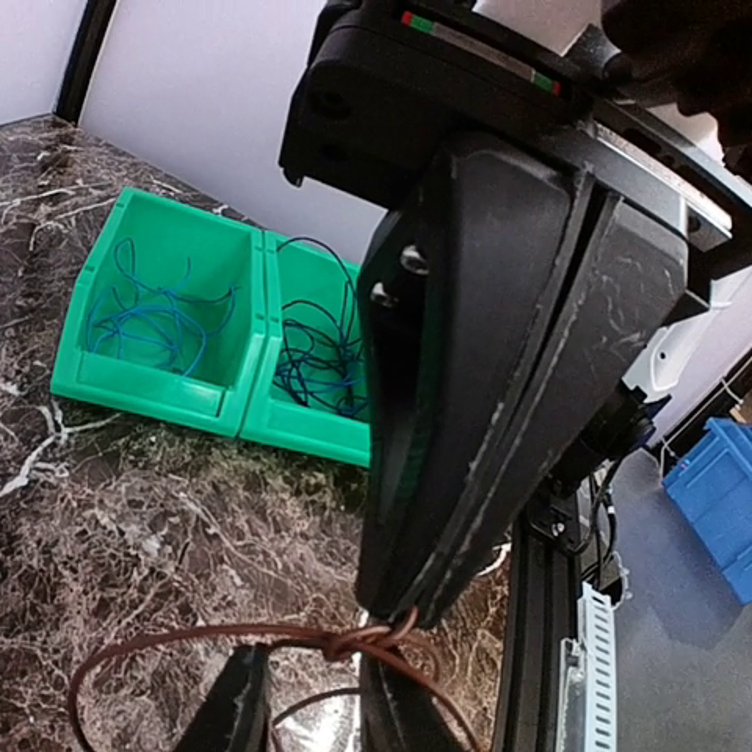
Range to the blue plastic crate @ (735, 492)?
Looking through the camera, the blue plastic crate @ (735, 492) is about 499 millimetres away.
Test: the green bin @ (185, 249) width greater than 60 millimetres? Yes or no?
yes
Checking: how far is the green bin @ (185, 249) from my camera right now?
The camera's distance to the green bin @ (185, 249) comes out to 421 millimetres.
